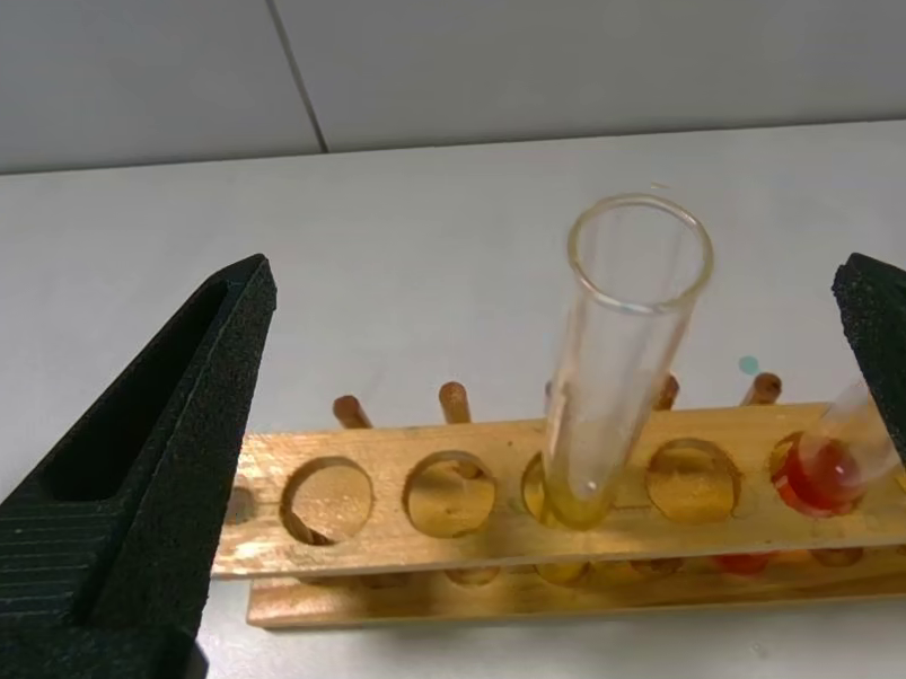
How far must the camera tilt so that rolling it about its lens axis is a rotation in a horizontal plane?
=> 30 degrees
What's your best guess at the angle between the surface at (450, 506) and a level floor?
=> 6 degrees
